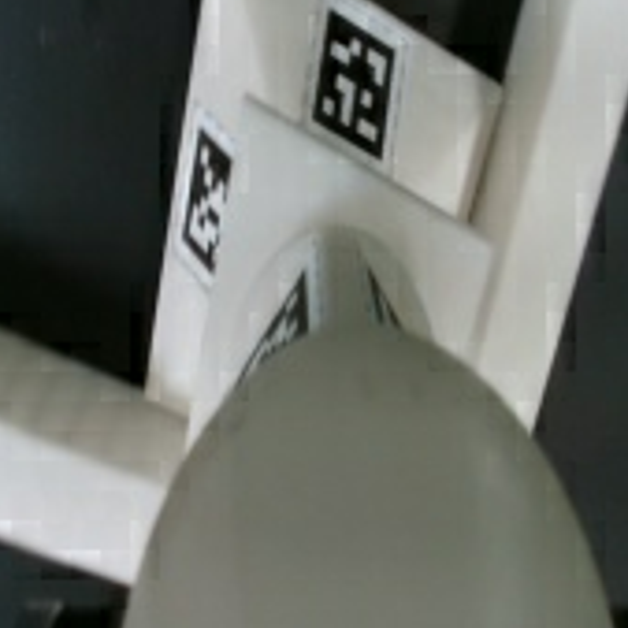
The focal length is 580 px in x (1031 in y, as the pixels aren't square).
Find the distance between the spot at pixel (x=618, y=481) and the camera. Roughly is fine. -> 8 inches
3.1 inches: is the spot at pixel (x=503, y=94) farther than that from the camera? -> Yes
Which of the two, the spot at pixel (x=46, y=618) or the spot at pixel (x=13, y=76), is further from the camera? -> The spot at pixel (x=13, y=76)
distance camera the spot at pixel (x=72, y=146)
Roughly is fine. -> 7 inches
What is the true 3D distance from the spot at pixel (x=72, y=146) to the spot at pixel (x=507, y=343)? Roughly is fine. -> 5 inches
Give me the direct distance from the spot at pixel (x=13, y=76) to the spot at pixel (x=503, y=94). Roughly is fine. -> 6 inches
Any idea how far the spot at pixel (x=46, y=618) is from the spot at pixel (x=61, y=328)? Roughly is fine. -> 4 inches
